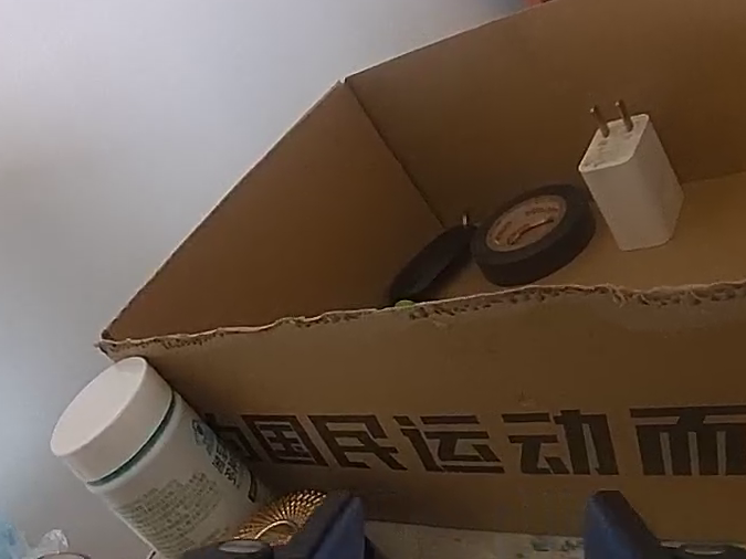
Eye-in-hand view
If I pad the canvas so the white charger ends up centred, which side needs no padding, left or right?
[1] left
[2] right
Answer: [1]
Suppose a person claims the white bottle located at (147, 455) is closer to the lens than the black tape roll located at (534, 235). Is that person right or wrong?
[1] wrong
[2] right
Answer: [2]
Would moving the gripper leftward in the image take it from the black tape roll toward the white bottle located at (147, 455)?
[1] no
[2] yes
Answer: [2]
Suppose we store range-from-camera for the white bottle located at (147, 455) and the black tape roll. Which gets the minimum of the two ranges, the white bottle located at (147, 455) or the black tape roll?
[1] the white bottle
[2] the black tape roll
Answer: [1]
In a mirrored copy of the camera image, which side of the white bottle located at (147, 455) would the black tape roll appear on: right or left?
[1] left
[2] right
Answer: [1]
